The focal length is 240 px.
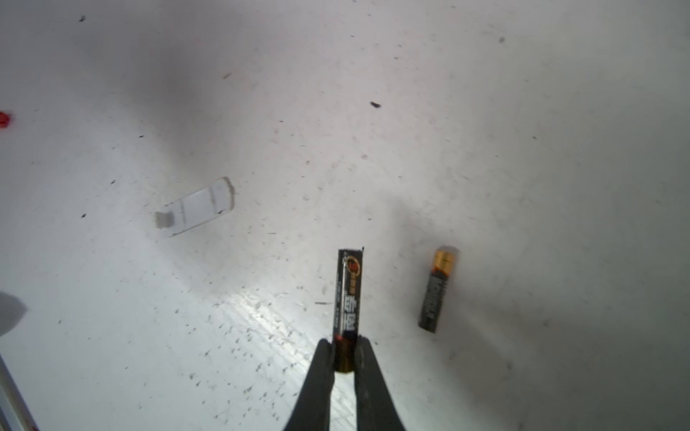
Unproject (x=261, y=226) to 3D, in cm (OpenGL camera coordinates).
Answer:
(-5.8, -1.0, -17.2)

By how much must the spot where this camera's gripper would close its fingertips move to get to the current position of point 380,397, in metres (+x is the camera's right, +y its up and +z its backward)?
(0.011, 0.004, 0.029)

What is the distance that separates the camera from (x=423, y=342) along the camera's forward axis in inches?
5.55

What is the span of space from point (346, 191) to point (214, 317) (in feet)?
0.40

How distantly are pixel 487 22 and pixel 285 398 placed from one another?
269 millimetres

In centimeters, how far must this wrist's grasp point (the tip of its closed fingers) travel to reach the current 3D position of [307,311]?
6.6

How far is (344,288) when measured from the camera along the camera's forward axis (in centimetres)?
9.3

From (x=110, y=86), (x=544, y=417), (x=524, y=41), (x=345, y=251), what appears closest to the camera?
(x=345, y=251)

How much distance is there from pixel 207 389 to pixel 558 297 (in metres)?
0.22

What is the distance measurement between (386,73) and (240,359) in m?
0.21

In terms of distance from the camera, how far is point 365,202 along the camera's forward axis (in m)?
0.16

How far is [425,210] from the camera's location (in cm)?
15.4

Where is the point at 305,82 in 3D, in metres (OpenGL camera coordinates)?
(-0.030, 0.093, -0.187)

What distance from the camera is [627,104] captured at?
5.64 inches

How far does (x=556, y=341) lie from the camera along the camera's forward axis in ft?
0.42

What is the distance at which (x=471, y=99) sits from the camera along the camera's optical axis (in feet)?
0.53

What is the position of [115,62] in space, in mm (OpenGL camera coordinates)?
(-218, 133, -231)

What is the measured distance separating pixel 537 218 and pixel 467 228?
3.9 cm

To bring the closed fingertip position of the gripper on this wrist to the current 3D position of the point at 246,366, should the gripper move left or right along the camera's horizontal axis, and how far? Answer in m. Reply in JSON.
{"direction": "left", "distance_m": 0.062}

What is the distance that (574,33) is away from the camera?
0.16 metres

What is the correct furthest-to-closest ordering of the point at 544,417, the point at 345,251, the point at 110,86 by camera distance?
the point at 110,86
the point at 544,417
the point at 345,251

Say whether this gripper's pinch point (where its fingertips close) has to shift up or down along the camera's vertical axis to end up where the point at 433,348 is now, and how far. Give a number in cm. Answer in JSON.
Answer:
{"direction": "down", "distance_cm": 2.3}

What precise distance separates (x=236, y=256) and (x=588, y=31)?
10.68 inches

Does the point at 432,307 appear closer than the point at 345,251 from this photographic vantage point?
No

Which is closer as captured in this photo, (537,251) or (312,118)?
(537,251)

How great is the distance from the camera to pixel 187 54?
215 millimetres
